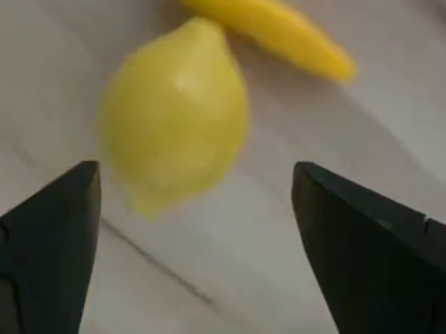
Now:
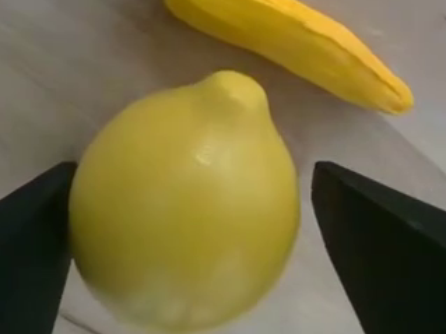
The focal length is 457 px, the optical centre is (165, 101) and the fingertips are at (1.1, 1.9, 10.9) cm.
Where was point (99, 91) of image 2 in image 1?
[125, 49]
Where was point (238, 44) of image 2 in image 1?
[226, 22]
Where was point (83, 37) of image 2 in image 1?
[117, 15]
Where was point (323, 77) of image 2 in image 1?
[284, 50]
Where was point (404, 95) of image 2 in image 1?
[346, 65]
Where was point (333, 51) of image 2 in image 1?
[290, 30]
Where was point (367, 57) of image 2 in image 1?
[316, 35]
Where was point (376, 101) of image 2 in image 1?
[326, 69]
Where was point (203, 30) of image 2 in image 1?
[201, 12]
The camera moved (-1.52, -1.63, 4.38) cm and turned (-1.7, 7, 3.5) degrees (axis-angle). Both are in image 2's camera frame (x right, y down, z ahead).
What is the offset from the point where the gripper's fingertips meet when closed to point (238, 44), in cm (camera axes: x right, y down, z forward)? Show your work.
Same point in image 1: (226, 22)
Lens distortion: small
With the camera's turn undone = (226, 22) rotated by (1.7, -7, -3.5) degrees = (165, 7)
Disparity in x = 165 - 238 = -73 px
Pixels from centre = 165 - 165 = 0 px
Depth = (focal length * move right - pixels from centre * move ahead) / disparity = (457 * (-1.52) - 0 * 4.38) / (-73) = (-694.64 - 0) / (-73) = -694.64 / (-73) = 9.5 cm
Right of the camera = (x - centre x) * depth / focal length = (238 - 165) * 9.5 / 457 = 1.5 cm
Down from the camera = (y - centre y) * depth / focal length = (44 - 101) * 9.5 / 457 = -1.2 cm
Offset = (right, down, depth) - fingertips = (1.5, -1.2, 9.5) - (1.1, 1.9, 10.9) = (0.4, -3.1, -1.4) cm
If I closed now, would that point be between the fingertips? no
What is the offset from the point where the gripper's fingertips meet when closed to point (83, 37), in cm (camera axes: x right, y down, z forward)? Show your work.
Same point in image 1: (117, 15)
Lens distortion: small
With the camera's turn undone = (117, 15) rotated by (1.7, -7, -3.5) degrees = (53, 4)
Disparity in y = 4 - 37 = -33 px
Pixels from centre = 4 - 101 = -97 px
Depth = (focal length * move down - pixels from centre * move ahead) / disparity = (457 * (-1.63) - (-97) * 4.38) / (-33) = (-744.91 - (-424.86)) / (-33) = -320.05 / (-33) = 9.7 cm
Right of the camera = (x - centre x) * depth / focal length = (83 - 165) * 9.7 / 457 = -1.7 cm
Down from the camera = (y - centre y) * depth / focal length = (37 - 101) * 9.7 / 457 = -1.4 cm
Offset = (right, down, depth) - fingertips = (-1.7, -1.4, 9.7) - (1.1, 1.9, 10.9) = (-2.8, -3.3, -1.2) cm
If I closed now, would that point be between the fingertips? no
